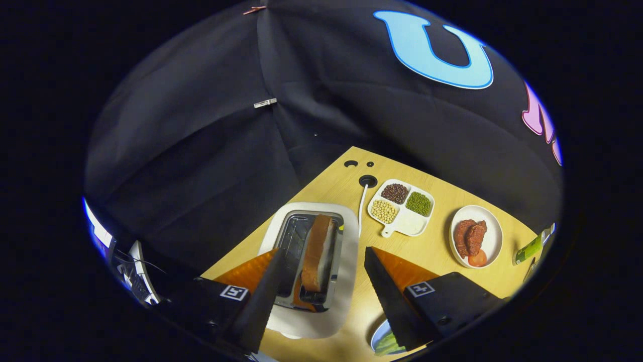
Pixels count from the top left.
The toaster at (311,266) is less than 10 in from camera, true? yes
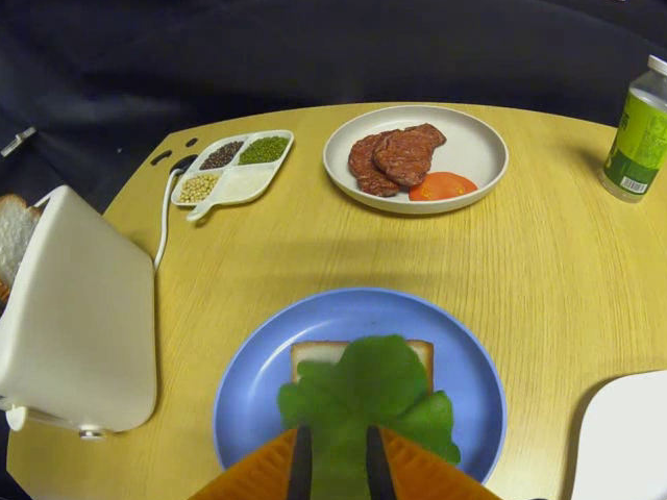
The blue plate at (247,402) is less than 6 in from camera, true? no
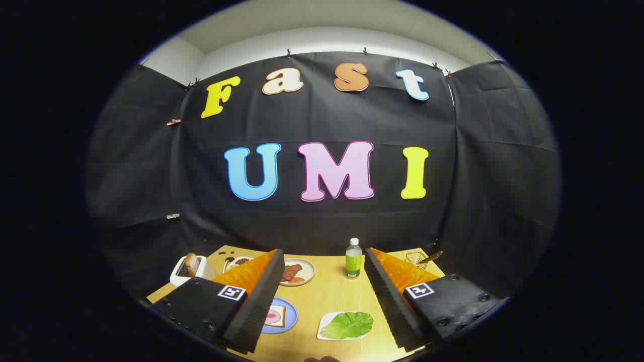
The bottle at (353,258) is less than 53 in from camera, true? yes
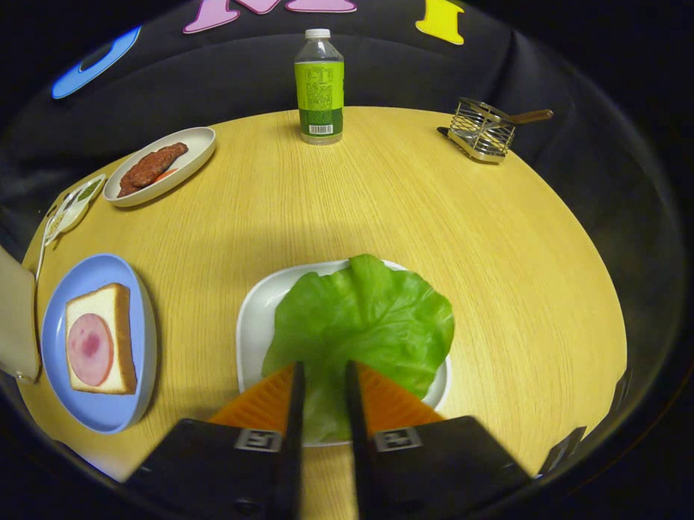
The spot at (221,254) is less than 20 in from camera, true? yes
